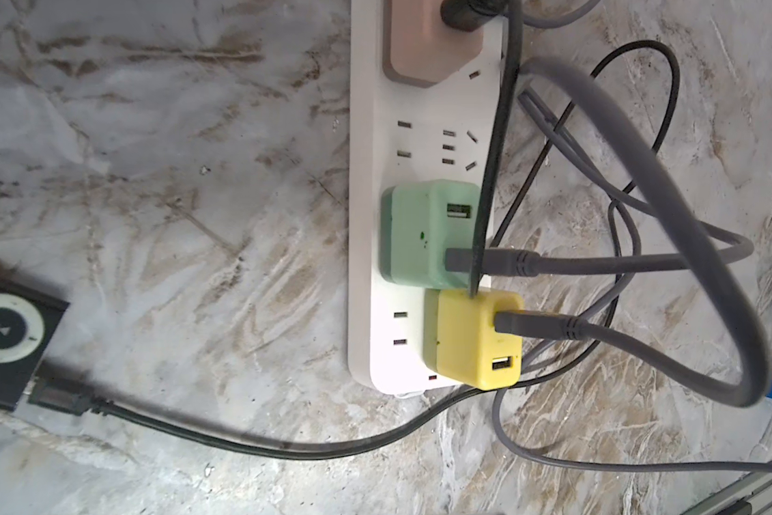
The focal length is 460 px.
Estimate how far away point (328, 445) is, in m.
0.246
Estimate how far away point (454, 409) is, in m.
0.289
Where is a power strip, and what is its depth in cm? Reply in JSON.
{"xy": [418, 128], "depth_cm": 22.1}
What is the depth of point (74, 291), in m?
0.179
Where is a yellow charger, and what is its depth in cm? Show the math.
Pixel: (477, 353)
Edges: (434, 337), (521, 341)
Size in the image = sqrt((521 - 434)**2 + (341 - 337)**2) = 87 px
Physical size ~ 4.1 cm
Depth = focal length * physical size / size in the image = 460 * 4.1 / 87 = 21.7 cm
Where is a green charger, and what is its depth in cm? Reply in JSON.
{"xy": [427, 211], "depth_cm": 18.0}
